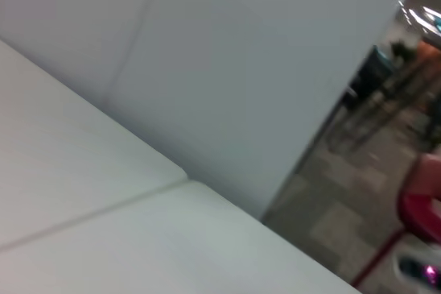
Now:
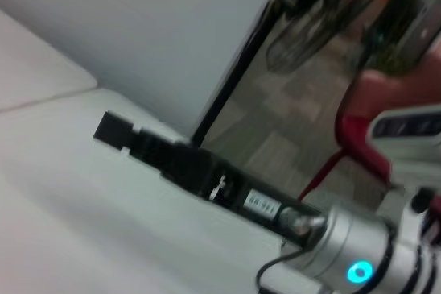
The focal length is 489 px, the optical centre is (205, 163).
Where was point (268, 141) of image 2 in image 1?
[331, 211]
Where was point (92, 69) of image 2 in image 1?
[181, 161]
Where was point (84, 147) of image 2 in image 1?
[182, 231]
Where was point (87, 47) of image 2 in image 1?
[178, 144]
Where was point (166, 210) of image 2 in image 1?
[248, 287]
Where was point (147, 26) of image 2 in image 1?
[228, 128]
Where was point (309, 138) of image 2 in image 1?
[373, 208]
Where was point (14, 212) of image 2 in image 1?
[139, 286]
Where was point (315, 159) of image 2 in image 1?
[381, 231]
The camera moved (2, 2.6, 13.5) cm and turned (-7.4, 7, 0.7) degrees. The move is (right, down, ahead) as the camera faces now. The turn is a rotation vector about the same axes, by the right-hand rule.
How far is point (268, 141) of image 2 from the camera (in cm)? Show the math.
Match in image 1: (331, 211)
Lens distortion: small
Without the rotation = (331, 211) rotated by (7.4, -7, -0.7) degrees = (269, 146)
Parallax in y = 146 - 141 = 5 px, too small to triangulate
Estimated depth: about 323.6 cm
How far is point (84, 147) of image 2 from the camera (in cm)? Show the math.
Match in image 1: (182, 231)
Lens distortion: small
Without the rotation = (182, 231) rotated by (7.4, -7, -0.7) degrees = (122, 168)
Parallax in x = 122 - 84 = 38 px
Pixels from centre = 122 - 205 = -83 px
Depth = (focal length * move right - pixels from centre * move ahead) / parallax = (489 * 2 - (-83) * 13.5) / 38 = (978 - (-1120.5)) / 38 = 2098.5 / 38 = 55.2 cm
